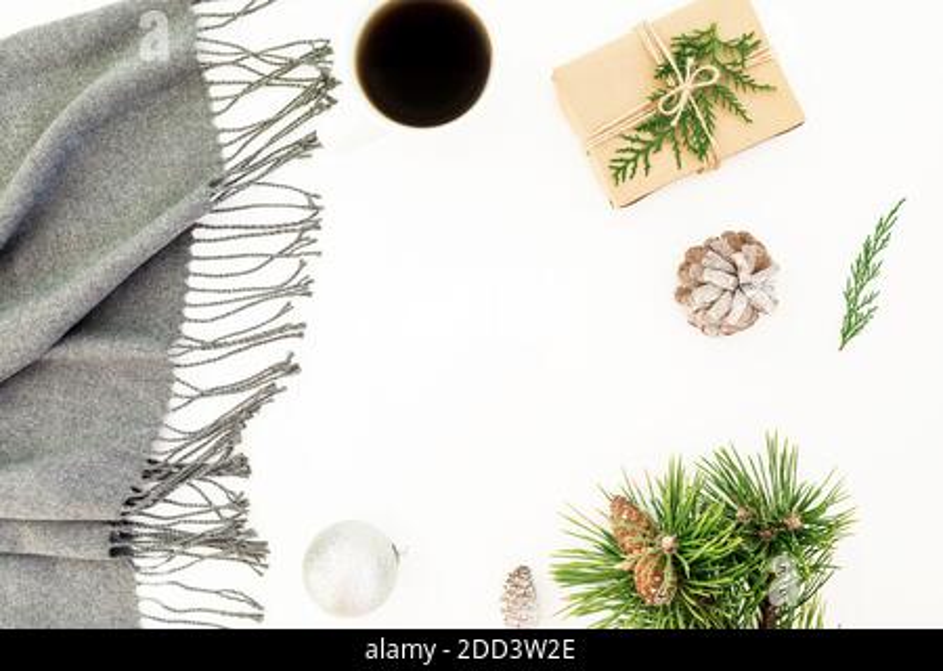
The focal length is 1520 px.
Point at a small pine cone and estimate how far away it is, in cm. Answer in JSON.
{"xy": [728, 284], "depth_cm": 88.2}
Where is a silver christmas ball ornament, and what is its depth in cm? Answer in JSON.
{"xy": [351, 569], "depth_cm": 88.2}
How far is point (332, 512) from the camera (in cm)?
93.5
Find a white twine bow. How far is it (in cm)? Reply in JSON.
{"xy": [688, 91], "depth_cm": 88.1}
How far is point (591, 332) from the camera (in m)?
0.93
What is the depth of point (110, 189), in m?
0.94
